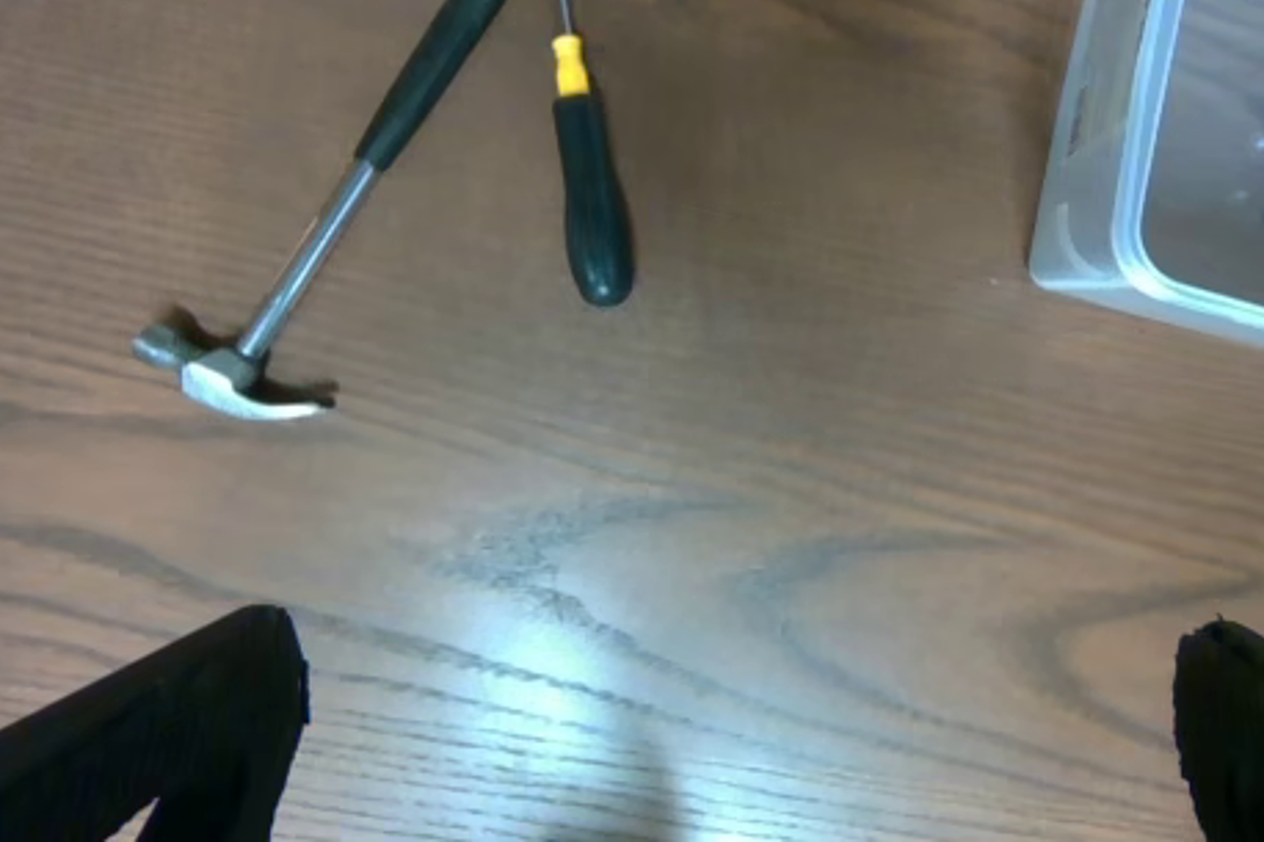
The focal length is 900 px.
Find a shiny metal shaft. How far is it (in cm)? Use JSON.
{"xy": [329, 224], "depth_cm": 32.5}
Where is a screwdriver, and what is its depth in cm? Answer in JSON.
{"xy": [600, 224], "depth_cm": 32.3}
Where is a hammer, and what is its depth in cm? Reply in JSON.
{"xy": [219, 363], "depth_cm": 31.1}
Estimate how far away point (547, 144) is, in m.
0.335
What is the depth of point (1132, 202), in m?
0.254
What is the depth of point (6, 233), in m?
0.316
